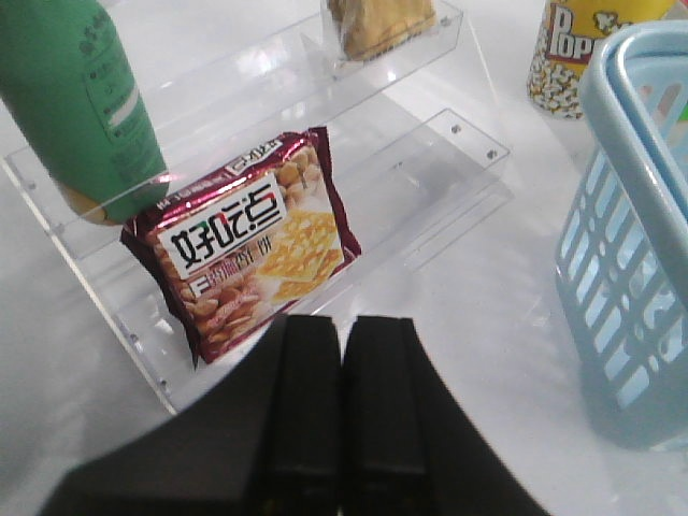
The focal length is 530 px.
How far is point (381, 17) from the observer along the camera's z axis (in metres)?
0.398

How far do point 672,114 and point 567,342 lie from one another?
17.4cm

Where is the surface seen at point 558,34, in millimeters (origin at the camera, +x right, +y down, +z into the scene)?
(196, -183, 487)

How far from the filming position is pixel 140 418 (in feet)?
1.199

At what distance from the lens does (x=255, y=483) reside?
6.7cm

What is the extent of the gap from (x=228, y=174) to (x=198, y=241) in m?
0.047

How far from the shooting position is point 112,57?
26.7 cm

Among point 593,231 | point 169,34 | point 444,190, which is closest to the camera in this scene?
point 593,231

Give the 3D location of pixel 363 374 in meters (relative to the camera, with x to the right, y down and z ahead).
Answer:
(0.003, 0.024, 0.092)

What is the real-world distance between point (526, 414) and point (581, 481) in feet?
0.164

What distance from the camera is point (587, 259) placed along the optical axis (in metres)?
0.362

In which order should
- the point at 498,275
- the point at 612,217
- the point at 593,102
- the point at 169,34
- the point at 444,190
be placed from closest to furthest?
the point at 593,102 → the point at 612,217 → the point at 498,275 → the point at 444,190 → the point at 169,34

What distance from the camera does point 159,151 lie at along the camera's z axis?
333 millimetres

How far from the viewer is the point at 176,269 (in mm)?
319

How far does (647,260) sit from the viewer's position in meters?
0.282

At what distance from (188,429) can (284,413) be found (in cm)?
1.5

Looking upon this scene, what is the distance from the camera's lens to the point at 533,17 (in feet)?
2.160

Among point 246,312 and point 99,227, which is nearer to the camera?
point 99,227

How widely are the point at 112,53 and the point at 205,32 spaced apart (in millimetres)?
410

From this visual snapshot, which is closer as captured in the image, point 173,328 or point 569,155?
point 173,328

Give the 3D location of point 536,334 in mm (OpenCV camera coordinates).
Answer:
(145, 76, 401)

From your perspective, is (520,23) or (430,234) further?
(520,23)

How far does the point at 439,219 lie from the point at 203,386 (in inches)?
9.41
